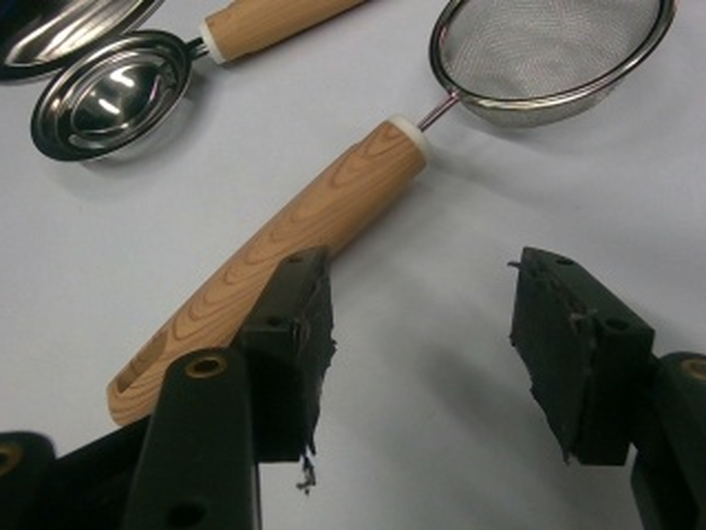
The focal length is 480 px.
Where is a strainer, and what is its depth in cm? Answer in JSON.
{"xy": [530, 58], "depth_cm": 17.4}
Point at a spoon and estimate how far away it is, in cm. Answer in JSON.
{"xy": [109, 98], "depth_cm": 20.6}
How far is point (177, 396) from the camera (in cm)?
6.3
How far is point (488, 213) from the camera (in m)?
0.153
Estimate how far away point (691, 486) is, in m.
0.055
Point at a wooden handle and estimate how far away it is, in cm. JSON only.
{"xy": [358, 184], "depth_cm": 13.7}
